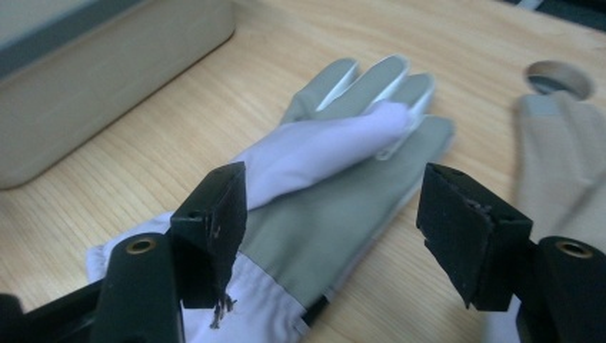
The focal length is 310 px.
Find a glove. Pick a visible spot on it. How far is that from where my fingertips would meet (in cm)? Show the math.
Where the fingertips would meet: pixel (327, 189), depth ≈ 11.2 cm
Glove: pixel (315, 227), depth ≈ 17.3 cm
Ahead = object depth - fingertip depth = 17.3 - 11.2 = 6.1 cm
Right of the fingertips ≈ -0.2 cm
Down from the fingertips ≈ 2.5 cm
Distance = √(ahead² + right² + down²) = √(6.1² + (-0.2)² + 2.5²) = 6.6 cm
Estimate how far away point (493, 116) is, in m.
0.239
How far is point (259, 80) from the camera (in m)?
0.274
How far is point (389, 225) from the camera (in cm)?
19.7
